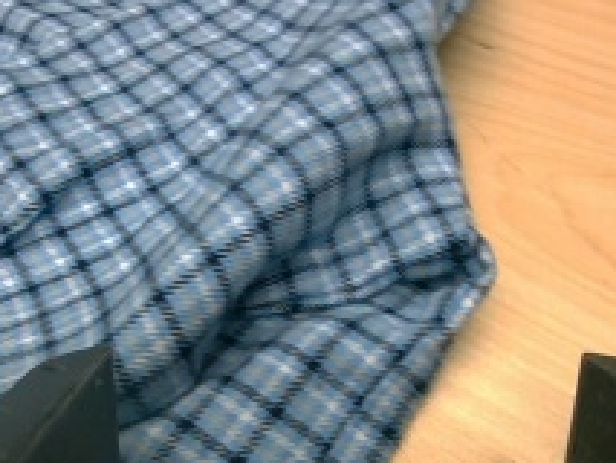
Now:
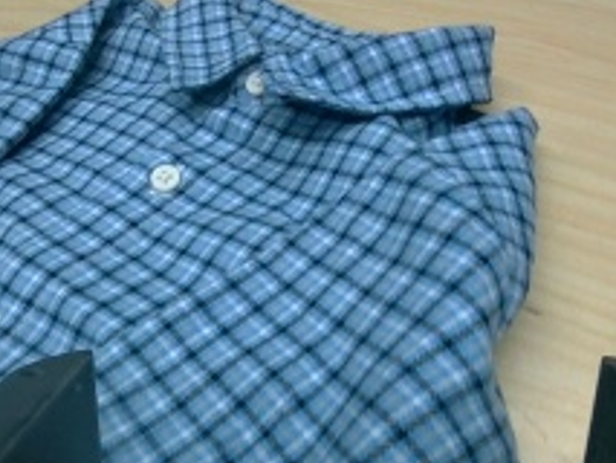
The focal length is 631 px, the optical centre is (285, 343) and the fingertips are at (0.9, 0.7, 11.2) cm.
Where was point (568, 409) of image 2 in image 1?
[508, 120]
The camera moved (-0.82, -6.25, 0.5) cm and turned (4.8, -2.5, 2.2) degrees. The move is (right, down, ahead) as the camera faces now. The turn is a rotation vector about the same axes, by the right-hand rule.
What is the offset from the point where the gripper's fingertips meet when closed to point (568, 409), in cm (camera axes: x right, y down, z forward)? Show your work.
Match in image 1: (508, 120)
Lens distortion: small
Without the rotation = (508, 120) rotated by (-4.8, 2.5, -2.2) degrees = (525, 166)
Parallax in y = 166 - 409 = -243 px
Pixels from centre = 166 - 343 = -177 px
Depth = (focal length * move down - pixels from centre * move ahead) / parallax = (631 * (-6.25) - (-177) * 0.5) / (-243) = (-3943.75 - (-88.5)) / (-243) = -3855.25 / (-243) = 15.9 cm
Right of the camera = (x - centre x) * depth / focal length = (568 - 285) * 15.9 / 631 = 7.1 cm
Down from the camera = (y - centre y) * depth / focal length = (409 - 343) * 15.9 / 631 = 1.7 cm
Offset = (right, down, depth) - fingertips = (7.1, 1.7, 15.9) - (0.9, 0.7, 11.2) = (6.2, 1.0, 4.7) cm
Between the fingers? no
